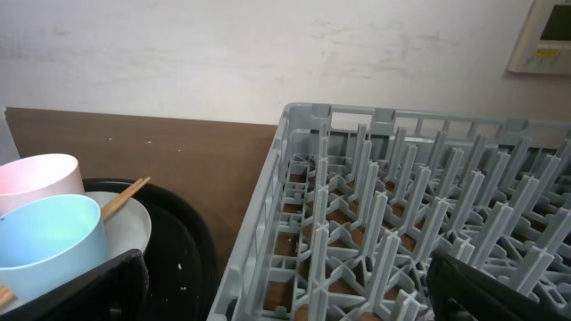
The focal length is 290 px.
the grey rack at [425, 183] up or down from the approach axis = down
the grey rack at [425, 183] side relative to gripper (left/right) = right
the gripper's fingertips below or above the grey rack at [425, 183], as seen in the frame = below
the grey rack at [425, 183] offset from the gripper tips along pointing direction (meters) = 0.20
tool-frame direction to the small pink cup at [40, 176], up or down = down
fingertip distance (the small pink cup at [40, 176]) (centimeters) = 33
